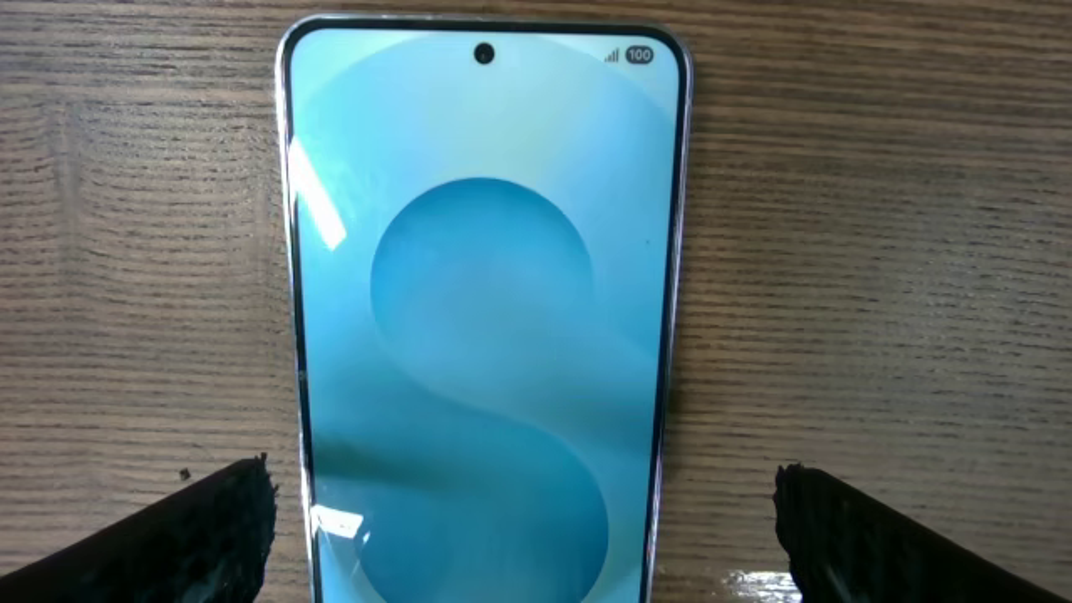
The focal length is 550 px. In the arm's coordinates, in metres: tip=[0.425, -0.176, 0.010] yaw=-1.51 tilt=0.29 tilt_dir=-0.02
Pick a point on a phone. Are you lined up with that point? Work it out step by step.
Phone: pixel (481, 134)
Where the gripper would land: (530, 463)
Offset right in the image: about -0.009 m
Offset up in the image: about 0.062 m
Image right, in the arm's axes = (cos(yaw), sin(yaw)) = (cos(-1.51), sin(-1.51)) = (0.061, -0.998)
Image up, in the arm's axes = (-sin(yaw), cos(yaw)) = (0.998, 0.061)
Move = offset right * image right + offset up * image up = -0.009 * (0.061, -0.998) + 0.062 * (0.998, 0.061) = (0.061, 0.013) m
Target = tip + move = (0.425, -0.176) + (0.061, 0.013) = (0.486, -0.163) m
Length of the move = sqrt(0.061^2 + 0.013^2) = 0.062 m
Lined up (within 0.02 m)? 0.062 >= 0.02, so no
